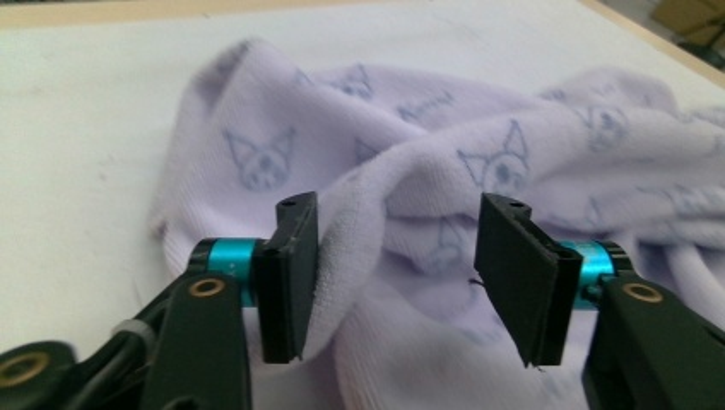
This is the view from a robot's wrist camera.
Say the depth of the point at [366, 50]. Around 10.5 in.
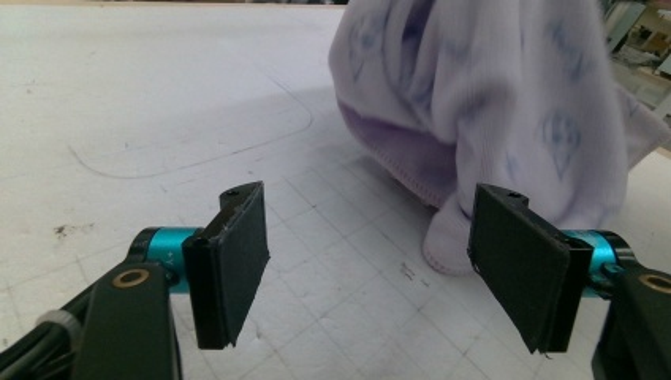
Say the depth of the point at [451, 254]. Around 6.4 in.
